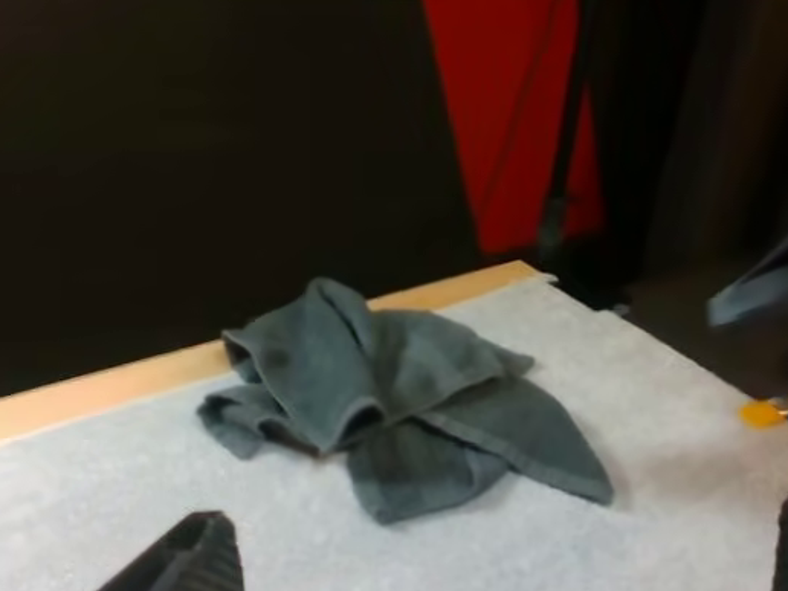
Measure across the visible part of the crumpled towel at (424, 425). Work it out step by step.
True span ≈ 32.3 cm
Edge pixels: (223, 332), (586, 500)
Apparent span = √((586 - 223)² + (500 - 332)²) = 400 px
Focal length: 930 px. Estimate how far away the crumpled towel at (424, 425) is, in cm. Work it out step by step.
Depth = focal length × true span / apparent span = 930 × 32.3 / 400 = 75.1 cm
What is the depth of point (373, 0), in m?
1.340
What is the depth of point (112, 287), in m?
1.268
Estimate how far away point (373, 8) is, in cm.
134.6
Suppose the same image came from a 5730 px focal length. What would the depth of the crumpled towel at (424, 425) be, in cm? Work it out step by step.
Depth = focal length × true span / apparent span = 5730 × 32.3 / 400 = 462.7 cm
